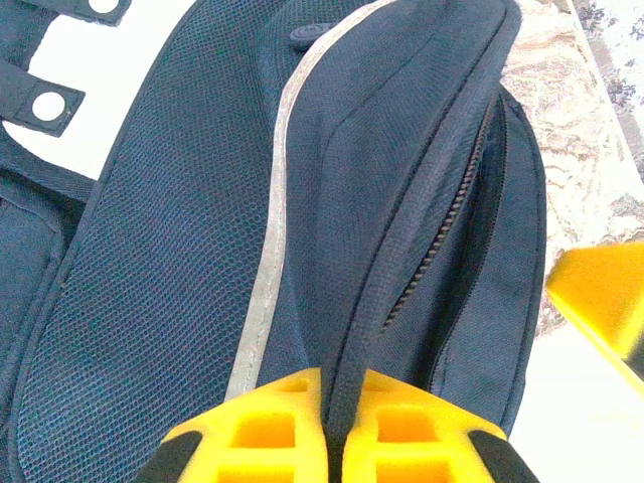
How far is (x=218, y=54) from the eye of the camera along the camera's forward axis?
6.08 inches

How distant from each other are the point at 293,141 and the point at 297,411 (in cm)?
8.1

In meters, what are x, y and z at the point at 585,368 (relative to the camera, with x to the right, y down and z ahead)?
(0.235, 0.115, 0.355)

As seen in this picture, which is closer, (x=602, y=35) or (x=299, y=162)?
(x=299, y=162)

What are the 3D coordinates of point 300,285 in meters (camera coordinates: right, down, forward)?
(-0.007, 0.012, 0.110)

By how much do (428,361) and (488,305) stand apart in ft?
0.134

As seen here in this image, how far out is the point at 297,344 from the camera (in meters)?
0.115

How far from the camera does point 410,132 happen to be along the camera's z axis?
7.5 centimetres

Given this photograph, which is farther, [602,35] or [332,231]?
[602,35]

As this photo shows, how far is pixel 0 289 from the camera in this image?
0.167 metres

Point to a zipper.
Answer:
[438, 240]

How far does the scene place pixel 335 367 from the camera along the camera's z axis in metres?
0.065

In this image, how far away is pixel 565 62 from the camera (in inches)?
17.77

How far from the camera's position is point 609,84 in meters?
0.470

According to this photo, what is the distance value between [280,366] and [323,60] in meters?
0.094

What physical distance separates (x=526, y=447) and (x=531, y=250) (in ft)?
0.734

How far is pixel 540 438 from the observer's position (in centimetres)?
32.4

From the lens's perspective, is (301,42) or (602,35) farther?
(602,35)
